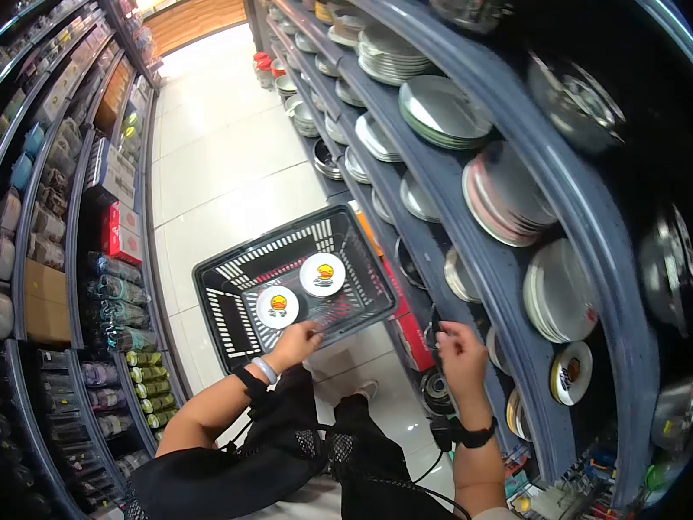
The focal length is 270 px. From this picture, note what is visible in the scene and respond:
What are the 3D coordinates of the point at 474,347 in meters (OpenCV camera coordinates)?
(0.174, 0.121, 0.320)

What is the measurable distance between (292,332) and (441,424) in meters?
0.307

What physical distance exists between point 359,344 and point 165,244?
1347 millimetres

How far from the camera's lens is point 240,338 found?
0.707m

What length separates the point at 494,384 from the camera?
0.604 meters

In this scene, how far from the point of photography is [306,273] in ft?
2.536

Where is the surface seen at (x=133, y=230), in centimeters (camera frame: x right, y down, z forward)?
(-122.9, -14.9, 116.9)

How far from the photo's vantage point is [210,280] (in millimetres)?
1007

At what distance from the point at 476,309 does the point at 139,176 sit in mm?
2033

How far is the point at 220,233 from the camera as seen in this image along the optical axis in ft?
6.972

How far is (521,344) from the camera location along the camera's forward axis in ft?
1.295

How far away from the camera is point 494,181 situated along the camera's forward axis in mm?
364

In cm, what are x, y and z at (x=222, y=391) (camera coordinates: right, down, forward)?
(-18.4, 20.1, 33.4)

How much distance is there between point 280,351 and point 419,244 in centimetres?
44.8

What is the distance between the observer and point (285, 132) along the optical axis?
215.8cm

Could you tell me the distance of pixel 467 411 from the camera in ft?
0.992
